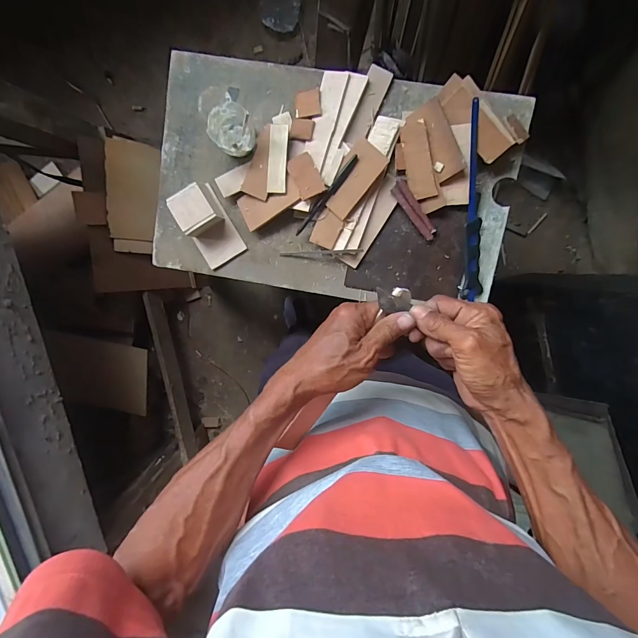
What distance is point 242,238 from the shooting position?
23.88 inches

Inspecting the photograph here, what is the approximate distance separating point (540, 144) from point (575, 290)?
2.076 ft

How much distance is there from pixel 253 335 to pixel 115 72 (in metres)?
0.944

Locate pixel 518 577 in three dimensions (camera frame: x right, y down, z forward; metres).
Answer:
(0.110, 0.143, 0.197)

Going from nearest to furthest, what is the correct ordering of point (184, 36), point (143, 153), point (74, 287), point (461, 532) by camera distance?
point (461, 532)
point (143, 153)
point (184, 36)
point (74, 287)

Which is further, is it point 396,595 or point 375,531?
point 375,531

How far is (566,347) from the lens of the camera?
0.754 m

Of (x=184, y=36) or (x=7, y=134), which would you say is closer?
(x=7, y=134)

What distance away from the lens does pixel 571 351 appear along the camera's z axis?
2.424 feet

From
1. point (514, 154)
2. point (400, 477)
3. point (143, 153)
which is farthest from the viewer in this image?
point (143, 153)

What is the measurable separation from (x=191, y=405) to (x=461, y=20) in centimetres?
131.6

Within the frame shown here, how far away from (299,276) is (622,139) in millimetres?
874

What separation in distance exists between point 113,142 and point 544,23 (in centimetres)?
101.5

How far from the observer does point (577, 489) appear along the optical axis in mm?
278

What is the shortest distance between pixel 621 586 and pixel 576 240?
102.9cm

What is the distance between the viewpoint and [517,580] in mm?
196

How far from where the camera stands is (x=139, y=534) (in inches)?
11.07

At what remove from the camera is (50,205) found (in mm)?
1172

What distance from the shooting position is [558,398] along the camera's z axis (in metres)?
0.718

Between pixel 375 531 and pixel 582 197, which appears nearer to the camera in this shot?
pixel 375 531

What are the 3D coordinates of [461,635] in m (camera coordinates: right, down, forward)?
(0.065, 0.144, 0.163)

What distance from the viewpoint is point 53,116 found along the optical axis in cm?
84.6

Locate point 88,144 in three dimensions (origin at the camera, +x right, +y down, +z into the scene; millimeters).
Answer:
(-590, -445, 913)
